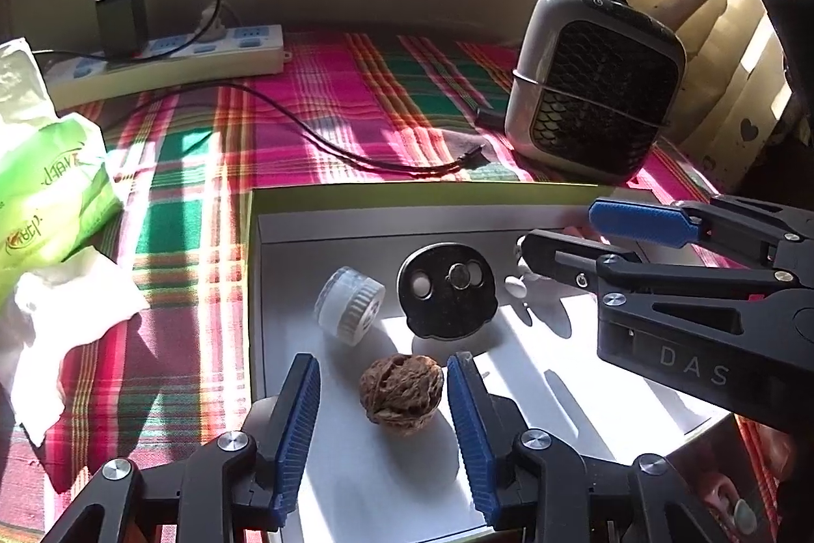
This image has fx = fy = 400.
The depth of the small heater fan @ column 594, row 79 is 21.3 cm.
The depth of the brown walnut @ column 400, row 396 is 12.5 cm.
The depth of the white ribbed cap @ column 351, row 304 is 14.6 cm.
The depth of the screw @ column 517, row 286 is 18.5 cm.
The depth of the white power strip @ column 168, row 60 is 28.0 cm.
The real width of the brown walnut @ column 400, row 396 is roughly 2.8 cm.
